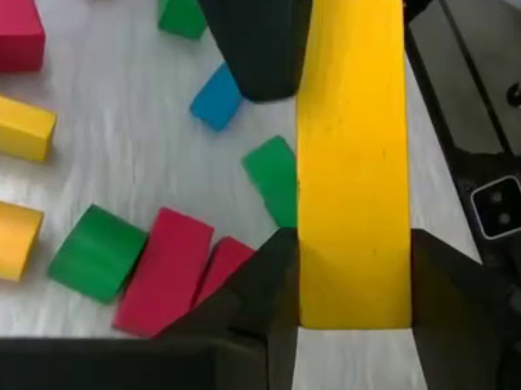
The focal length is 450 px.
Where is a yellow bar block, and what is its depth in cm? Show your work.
Location: (353, 124)
Edge pixels: (297, 158), (409, 157)
Apparent size = √((409 - 297)² + (158 - 157)²) = 112 px
Physical size ≈ 2.4 cm
Depth = focal length · physical size / apparent size = 450 · 2.4 / 112 = 9.6 cm
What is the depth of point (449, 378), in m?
0.074
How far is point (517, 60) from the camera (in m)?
2.554
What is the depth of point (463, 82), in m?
2.140
